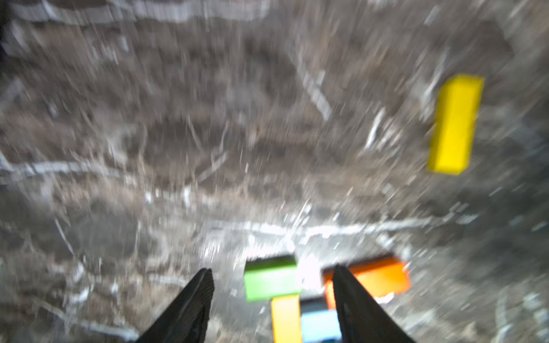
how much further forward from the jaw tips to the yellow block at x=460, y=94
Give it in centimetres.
About 15.1 cm along the axis.
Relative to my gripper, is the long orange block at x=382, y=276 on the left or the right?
Going by the photo, right.
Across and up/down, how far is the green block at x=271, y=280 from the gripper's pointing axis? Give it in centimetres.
To center the green block at x=271, y=280 on the tool axis, the gripper moves 0.2 cm right and 10.9 cm down.
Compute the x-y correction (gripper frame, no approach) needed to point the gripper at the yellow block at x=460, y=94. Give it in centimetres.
Move the gripper 20.1 cm right and 6.0 cm up.
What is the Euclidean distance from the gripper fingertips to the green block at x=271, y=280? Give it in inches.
Distance is 5.1 in.
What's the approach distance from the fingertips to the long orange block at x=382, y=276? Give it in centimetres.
Approx. 7.2 cm.
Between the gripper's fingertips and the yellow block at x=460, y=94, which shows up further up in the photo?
The yellow block at x=460, y=94 is further up in the photo.
